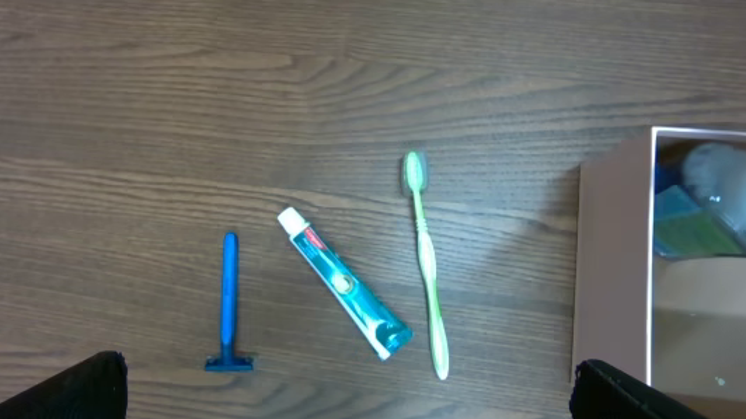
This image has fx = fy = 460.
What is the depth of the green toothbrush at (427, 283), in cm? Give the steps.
Real size ≈ 18.5 cm
Edges: (411, 152), (439, 378)
Size in the image = √((439 − 411)² + (378 − 152)²) = 228 px
Depth = focal length × real size ÷ size in the image = 460 × 18.5 ÷ 228 = 37.3 cm
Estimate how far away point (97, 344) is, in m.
0.39
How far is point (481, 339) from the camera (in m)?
0.38
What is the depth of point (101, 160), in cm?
40.9
